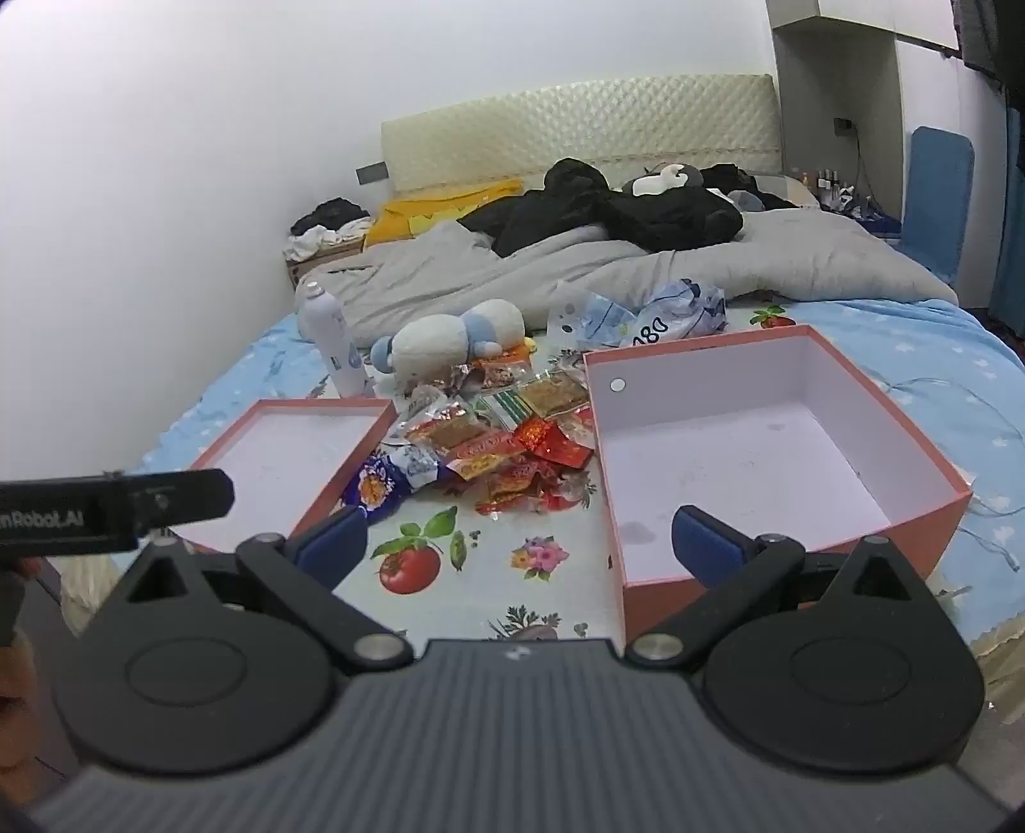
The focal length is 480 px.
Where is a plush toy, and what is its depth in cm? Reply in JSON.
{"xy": [432, 342], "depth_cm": 73.6}
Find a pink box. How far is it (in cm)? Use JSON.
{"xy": [763, 429], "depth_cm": 55.4}
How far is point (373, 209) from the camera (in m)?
2.228
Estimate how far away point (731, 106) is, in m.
1.637
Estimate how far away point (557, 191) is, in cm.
124.5
